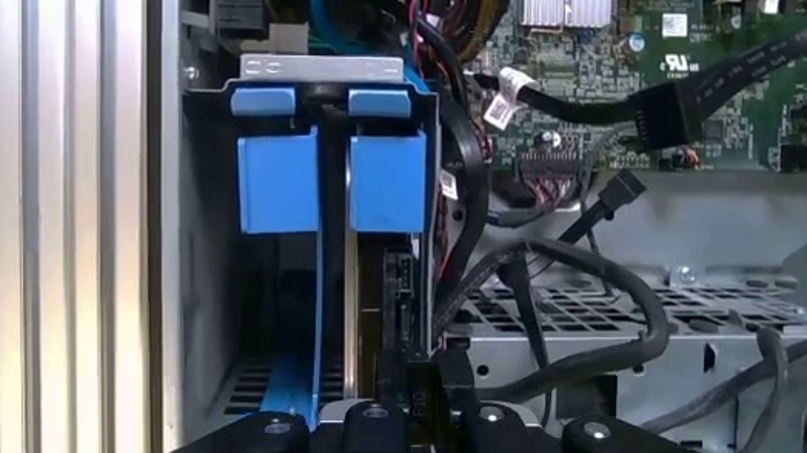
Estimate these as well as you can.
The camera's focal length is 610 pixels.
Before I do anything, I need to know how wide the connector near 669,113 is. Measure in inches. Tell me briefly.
Best guess: 0.5 inches.
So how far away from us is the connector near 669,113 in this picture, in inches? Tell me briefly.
5.1 inches or so.
